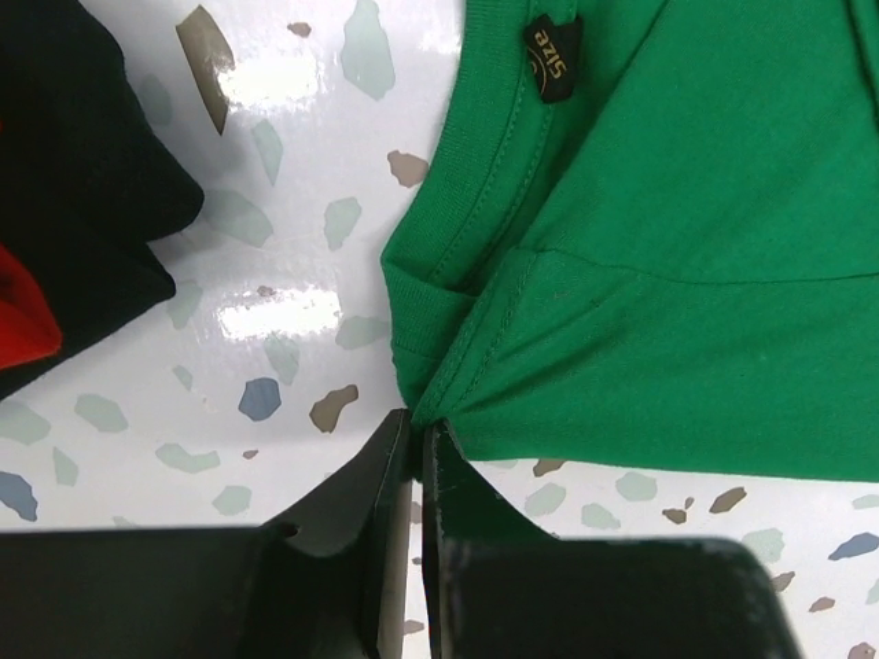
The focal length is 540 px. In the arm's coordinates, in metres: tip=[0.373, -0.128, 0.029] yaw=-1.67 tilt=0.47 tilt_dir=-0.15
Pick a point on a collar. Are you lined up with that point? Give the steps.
Collar: pixel (475, 206)
Going straight down, the gripper lands at: (419, 399)
Offset right in the image ~ 0.017 m
Offset up in the image ~ 0.056 m
Image right, in the arm's axes = (cos(yaw), sin(yaw)) = (cos(-1.67), sin(-1.67)) = (-0.099, -0.995)
Image up, in the arm's axes = (-sin(yaw), cos(yaw)) = (0.995, -0.099)
Move = offset right * image right + offset up * image up = 0.017 * (-0.099, -0.995) + 0.056 * (0.995, -0.099) = (0.054, -0.022) m
Goal = tip + move = (0.373, -0.128) + (0.054, -0.022) = (0.427, -0.150) m
Length of the move = sqrt(0.054**2 + (-0.022)**2) = 0.058 m
Lined up (within 0.02 m)? 0.058 >= 0.02, so no
